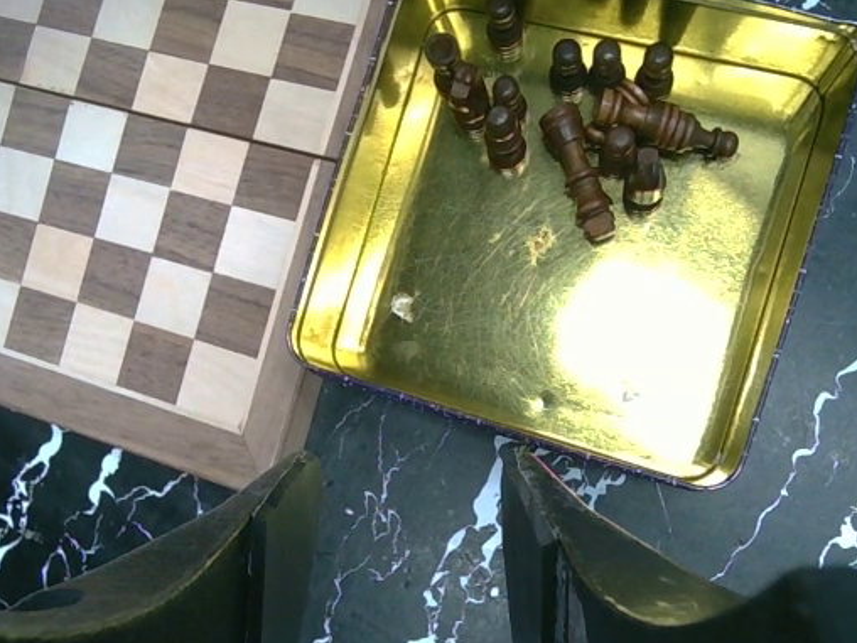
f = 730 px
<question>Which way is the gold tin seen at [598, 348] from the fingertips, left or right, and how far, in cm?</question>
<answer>Roughly 7.3 cm right.</answer>
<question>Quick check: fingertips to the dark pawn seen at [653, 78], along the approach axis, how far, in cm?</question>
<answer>19.3 cm or so.</answer>
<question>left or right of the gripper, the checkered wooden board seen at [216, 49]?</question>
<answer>Left, that's it.</answer>
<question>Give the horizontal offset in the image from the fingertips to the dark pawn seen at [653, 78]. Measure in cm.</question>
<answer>Something like 9.3 cm right.</answer>
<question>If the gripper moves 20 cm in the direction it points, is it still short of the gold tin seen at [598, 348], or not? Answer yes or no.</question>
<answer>no</answer>
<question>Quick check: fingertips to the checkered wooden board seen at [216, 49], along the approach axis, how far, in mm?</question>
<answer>About 235 mm along the axis.</answer>
